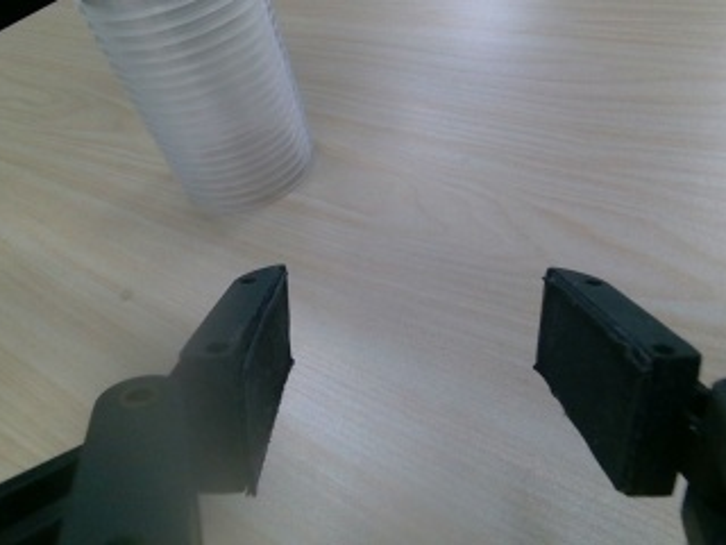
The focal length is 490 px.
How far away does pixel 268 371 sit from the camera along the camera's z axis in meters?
0.087

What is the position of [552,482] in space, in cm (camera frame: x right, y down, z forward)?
(5.2, 5.8, 13.4)

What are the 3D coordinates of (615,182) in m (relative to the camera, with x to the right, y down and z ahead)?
(0.104, -0.037, 0.201)

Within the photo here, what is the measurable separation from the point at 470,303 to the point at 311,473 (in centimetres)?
7.8

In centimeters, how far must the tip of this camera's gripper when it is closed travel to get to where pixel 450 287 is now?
7.4

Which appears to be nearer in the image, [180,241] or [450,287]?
[450,287]

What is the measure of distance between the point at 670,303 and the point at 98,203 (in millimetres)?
263

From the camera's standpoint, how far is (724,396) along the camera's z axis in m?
0.065

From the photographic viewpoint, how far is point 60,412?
17.9cm

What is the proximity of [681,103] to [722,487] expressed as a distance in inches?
8.67

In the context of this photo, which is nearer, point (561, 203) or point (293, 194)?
point (561, 203)

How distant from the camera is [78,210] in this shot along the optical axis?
0.258 m

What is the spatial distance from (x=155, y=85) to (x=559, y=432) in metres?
0.187

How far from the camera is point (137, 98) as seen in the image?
0.661ft

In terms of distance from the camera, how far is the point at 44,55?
0.413m

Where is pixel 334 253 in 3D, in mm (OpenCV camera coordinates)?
(-12, -8, 204)

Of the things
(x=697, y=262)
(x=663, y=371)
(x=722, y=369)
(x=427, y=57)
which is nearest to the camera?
(x=663, y=371)

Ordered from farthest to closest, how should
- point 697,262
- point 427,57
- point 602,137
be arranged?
point 427,57, point 602,137, point 697,262

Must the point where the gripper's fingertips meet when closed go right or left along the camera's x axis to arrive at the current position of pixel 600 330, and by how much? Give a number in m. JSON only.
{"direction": "right", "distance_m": 0.028}

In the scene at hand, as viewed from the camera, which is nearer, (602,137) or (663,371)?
(663,371)

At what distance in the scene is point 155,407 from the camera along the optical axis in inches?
2.52

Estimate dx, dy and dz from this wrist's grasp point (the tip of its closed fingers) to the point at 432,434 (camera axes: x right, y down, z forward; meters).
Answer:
(0.010, 0.043, 0.036)

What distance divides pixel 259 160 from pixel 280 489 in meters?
0.136

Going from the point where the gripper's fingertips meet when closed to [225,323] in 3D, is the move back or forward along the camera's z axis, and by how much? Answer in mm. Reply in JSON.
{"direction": "back", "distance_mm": 32}

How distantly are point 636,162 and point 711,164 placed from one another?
0.091 ft

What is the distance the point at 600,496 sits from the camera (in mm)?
129

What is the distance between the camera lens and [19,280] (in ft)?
0.756
